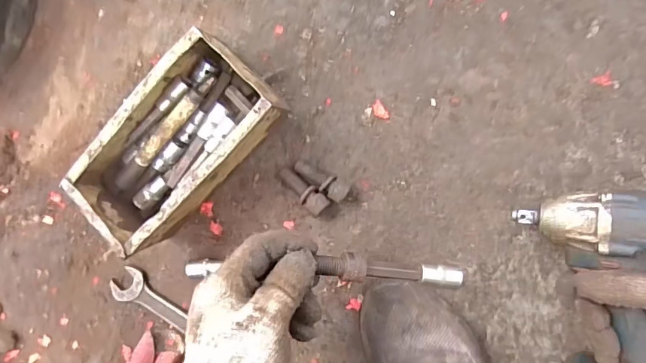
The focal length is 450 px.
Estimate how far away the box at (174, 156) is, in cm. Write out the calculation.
Endpoints: (245, 63), (93, 227)
Actual size ≈ 22.5 cm
Size in the image = sqrt((245 - 93)^2 + (227 - 63)^2) = 224 px
Distance = focal length * actual size / size in the image = 450 * 22.5 / 224 = 45.2 cm
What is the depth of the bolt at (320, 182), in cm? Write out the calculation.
Endpoints: (295, 162), (346, 196)
Actual size ≈ 6.5 cm
Size in the image = sqrt((346 - 295)^2 + (196 - 162)^2) = 61 px
Distance = focal length * actual size / size in the image = 450 * 6.5 / 61 = 48.0 cm
